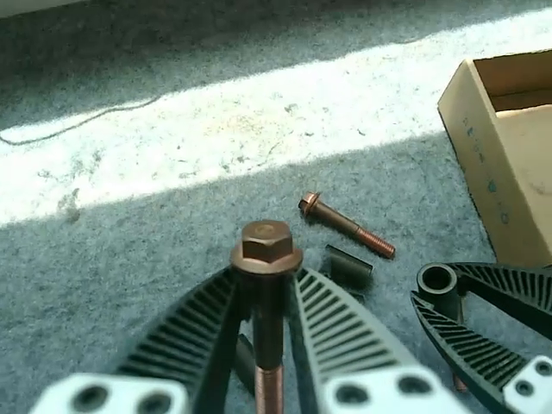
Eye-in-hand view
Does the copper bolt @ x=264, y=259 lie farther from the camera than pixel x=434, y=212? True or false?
false

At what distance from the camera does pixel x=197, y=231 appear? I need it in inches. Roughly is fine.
11

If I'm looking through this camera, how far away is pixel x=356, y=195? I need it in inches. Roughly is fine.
12

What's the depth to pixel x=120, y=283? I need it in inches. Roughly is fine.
11

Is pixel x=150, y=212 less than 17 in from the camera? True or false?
true

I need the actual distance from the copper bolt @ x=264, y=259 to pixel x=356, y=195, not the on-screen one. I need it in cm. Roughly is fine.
20

